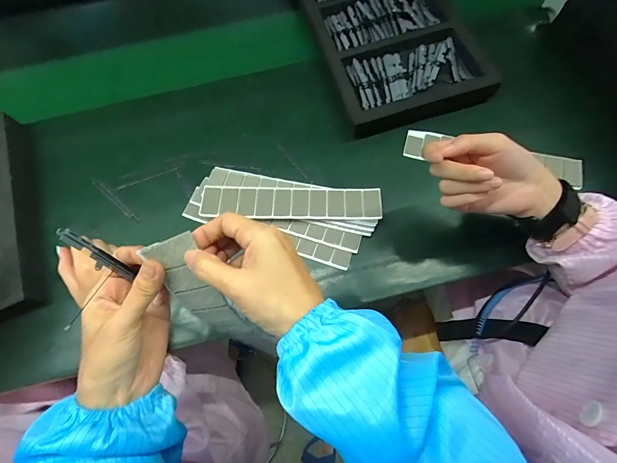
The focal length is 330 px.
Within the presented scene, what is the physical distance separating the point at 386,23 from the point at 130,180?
0.460 m

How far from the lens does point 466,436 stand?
183 millimetres

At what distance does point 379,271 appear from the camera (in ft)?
1.409

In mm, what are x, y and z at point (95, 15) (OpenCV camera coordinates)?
(-477, -483, 752)

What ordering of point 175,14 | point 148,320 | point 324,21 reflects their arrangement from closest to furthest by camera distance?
1. point 148,320
2. point 324,21
3. point 175,14

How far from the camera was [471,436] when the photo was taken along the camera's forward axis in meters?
0.183

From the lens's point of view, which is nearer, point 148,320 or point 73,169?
point 148,320

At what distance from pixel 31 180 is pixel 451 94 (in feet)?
2.042

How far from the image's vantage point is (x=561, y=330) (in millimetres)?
309

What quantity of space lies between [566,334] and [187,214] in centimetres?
45.0

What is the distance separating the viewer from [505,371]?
1.411 ft

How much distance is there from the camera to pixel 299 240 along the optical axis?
44.4 centimetres

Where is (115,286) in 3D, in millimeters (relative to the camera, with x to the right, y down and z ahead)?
(-157, 44, 274)

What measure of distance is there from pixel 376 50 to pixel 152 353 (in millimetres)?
491

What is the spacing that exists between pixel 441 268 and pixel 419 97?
0.238 m

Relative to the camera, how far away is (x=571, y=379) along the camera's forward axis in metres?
0.277

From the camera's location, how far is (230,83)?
0.526 meters

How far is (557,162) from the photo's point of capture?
1.483ft

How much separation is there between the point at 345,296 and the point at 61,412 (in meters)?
0.294

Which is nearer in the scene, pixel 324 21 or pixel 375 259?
pixel 375 259

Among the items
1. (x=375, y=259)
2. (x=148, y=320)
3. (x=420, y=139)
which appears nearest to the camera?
(x=148, y=320)

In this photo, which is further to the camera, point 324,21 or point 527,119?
point 324,21

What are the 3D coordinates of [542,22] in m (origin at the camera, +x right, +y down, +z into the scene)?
(0.357, -0.320, 0.503)
